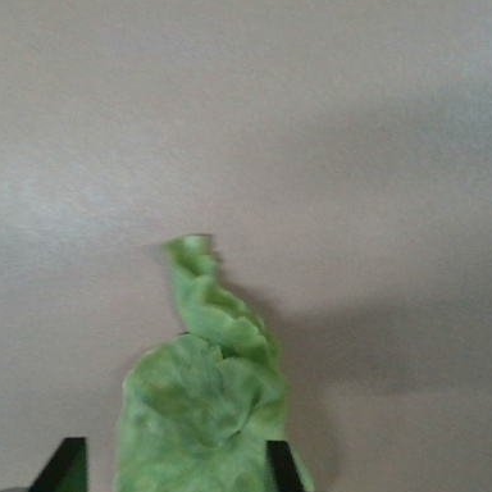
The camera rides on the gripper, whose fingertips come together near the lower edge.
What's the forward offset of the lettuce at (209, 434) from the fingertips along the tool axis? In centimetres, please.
7 cm
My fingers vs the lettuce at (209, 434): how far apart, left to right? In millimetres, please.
12 mm to the right
